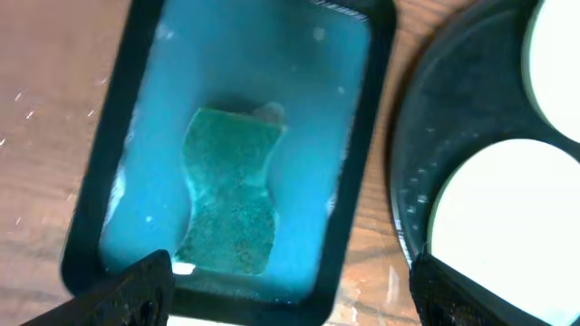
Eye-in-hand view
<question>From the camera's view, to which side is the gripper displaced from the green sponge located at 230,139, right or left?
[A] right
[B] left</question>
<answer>A</answer>
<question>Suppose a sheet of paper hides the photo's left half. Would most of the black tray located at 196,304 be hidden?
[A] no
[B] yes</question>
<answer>B</answer>
